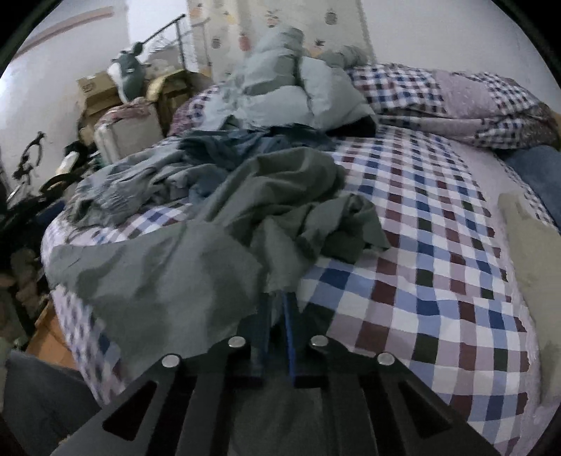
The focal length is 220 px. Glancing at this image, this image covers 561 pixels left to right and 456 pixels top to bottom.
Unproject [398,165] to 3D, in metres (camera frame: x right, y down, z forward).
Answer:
(0.248, -0.159, 0.368)

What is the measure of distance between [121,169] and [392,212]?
59.0cm

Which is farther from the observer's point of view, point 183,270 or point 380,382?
point 183,270

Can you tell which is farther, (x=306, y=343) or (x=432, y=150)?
(x=432, y=150)

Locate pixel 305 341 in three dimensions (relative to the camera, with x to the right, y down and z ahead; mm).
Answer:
(11, 39, 80)

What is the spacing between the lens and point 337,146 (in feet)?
1.481

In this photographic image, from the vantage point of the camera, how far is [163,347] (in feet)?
0.455

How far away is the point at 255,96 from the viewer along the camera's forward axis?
46.8cm

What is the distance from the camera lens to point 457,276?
187mm

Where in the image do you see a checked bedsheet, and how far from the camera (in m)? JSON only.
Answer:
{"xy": [421, 267], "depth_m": 0.207}

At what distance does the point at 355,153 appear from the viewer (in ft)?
1.364

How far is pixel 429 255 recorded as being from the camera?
21.6 cm

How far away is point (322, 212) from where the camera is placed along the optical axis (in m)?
0.209

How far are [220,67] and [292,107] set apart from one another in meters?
1.212

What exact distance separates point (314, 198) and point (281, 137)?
214 mm

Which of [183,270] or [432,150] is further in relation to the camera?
[432,150]

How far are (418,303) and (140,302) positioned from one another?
0.855 ft

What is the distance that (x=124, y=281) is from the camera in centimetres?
18.9
